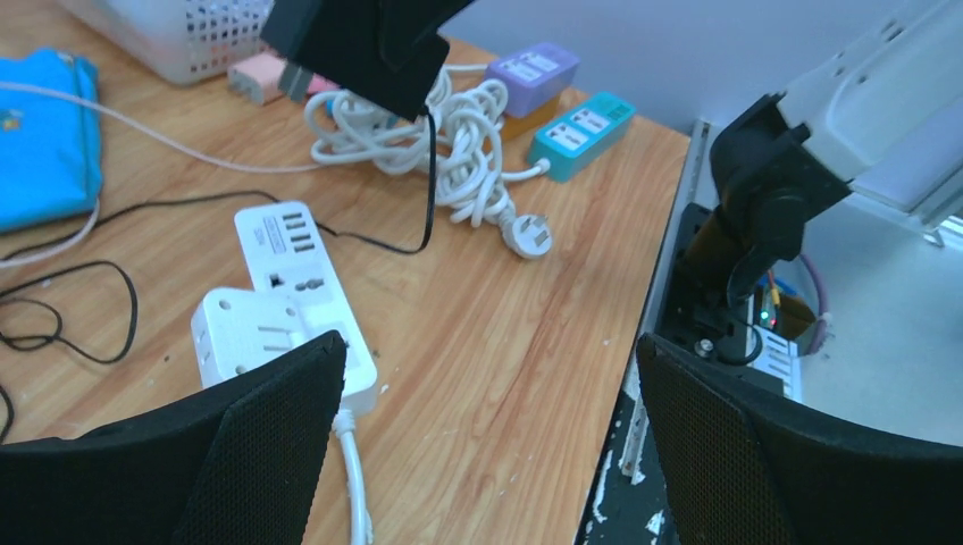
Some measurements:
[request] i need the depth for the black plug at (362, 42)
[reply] 20.6cm
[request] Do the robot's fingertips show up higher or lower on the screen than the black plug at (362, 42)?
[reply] lower
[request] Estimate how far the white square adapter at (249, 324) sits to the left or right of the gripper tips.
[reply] left 12.0cm
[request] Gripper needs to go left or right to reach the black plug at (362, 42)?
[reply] left
